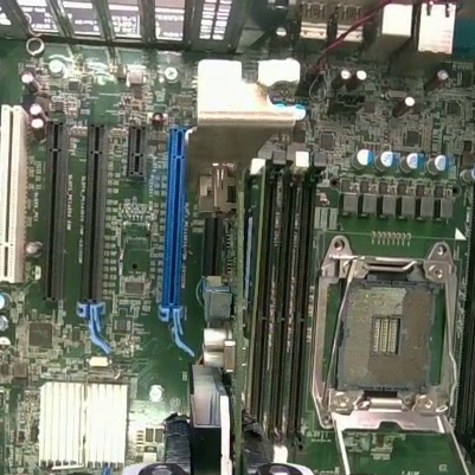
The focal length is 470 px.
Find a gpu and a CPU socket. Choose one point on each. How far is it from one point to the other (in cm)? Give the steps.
Gpu: at (209, 416), depth ≈ 13.7 cm
CPU socket: at (385, 331), depth ≈ 24.8 cm
Gap across the image ≈ 10.1 cm
Depth gap = 24.8 − 13.7 = 11.1 cm
Total distance = √(gap across the image² + depth gap²) = √(10.1² + 11.1²) = 15.0 cm
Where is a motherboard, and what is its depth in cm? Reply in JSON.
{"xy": [127, 296], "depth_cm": 24.3}
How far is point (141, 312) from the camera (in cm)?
24.3
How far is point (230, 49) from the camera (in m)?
0.236
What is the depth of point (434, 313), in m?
0.248
